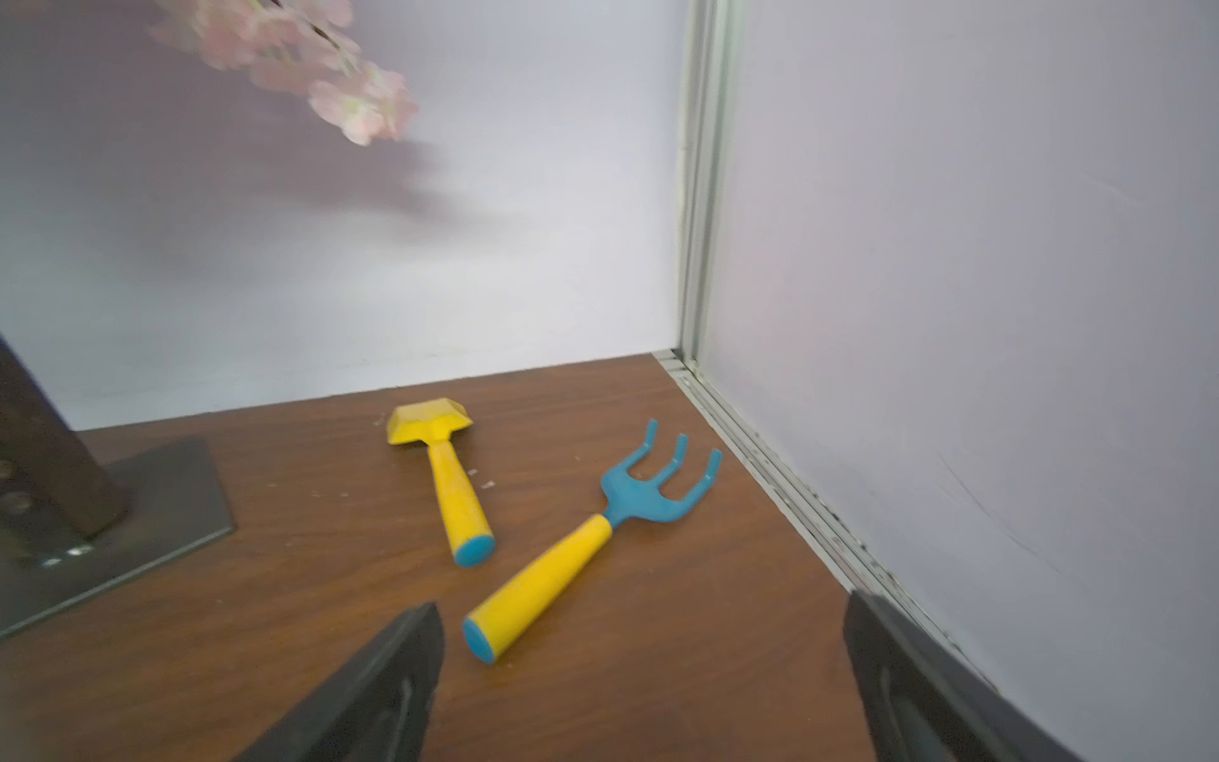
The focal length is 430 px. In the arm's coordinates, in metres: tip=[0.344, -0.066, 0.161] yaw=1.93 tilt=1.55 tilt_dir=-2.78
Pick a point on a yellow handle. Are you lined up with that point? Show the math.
Yellow handle: at (594, 548)
Spot straight below the gripper: below the picture
Error right in the picture ≈ -0.028 m
Error up in the picture ≈ 0.148 m
Picture right, in the arm's axes = (cos(yaw), sin(yaw)) = (cos(1.93), sin(1.93)) = (-0.352, 0.936)
Picture up, in the arm's axes = (-sin(yaw), cos(yaw)) = (-0.936, -0.352)
Move = error right × picture right + error up × picture up = -0.028 × (-0.352, 0.936) + 0.148 × (-0.936, -0.352) = (-0.129, -0.078) m
Goal = tip + move = (0.344, -0.066) + (-0.129, -0.078) = (0.215, -0.144) m
Distance to move = √((-0.129)² + (-0.078)²) = 0.151 m
Lined up (within 0.02 m)? 0.151 ≥ 0.02, so no
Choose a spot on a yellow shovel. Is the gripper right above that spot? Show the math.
Yellow shovel: at (442, 475)
Spot straight below the gripper: below the picture
Error right in the picture ≈ -0.148 m
Error up in the picture ≈ 0.200 m
Picture right, in the arm's axes = (cos(yaw), sin(yaw)) = (cos(1.93), sin(1.93)) = (-0.352, 0.936)
Picture up, in the arm's axes = (-sin(yaw), cos(yaw)) = (-0.936, -0.352)
Move = error right × picture right + error up × picture up = -0.148 × (-0.352, 0.936) + 0.200 × (-0.936, -0.352) = (-0.135, -0.209) m
Goal = tip + move = (0.344, -0.066) + (-0.135, -0.209) = (0.209, -0.275) m
Distance to move = √((-0.135)² + (-0.209)²) = 0.249 m
Lined up (within 0.02 m)? 0.249 ≥ 0.02, so no
